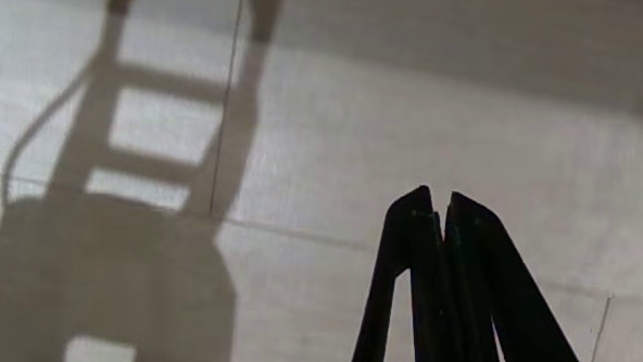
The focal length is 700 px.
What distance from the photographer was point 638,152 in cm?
43.8

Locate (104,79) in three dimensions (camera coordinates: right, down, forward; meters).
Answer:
(-0.146, -0.067, 0.499)

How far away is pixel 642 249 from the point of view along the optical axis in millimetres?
443

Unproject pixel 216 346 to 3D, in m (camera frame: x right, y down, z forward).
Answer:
(-0.075, 0.120, 0.507)

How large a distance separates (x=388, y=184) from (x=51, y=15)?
0.25 metres

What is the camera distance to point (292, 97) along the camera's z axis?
476mm

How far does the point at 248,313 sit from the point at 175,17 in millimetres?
207

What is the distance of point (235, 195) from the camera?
49.2cm

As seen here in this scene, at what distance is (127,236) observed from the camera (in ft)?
1.67

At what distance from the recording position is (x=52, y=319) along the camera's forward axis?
0.53 meters

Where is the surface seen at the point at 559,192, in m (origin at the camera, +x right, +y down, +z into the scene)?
(0.158, 0.008, 0.450)

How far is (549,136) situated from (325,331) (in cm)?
20.3

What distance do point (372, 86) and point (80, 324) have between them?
27.4 centimetres

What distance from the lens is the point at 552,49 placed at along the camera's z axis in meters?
0.44

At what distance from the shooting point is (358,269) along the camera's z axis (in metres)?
0.48

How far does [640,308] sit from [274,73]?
0.956 ft

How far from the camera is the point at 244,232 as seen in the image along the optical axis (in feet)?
1.62

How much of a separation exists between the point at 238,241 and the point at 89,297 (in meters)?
0.12
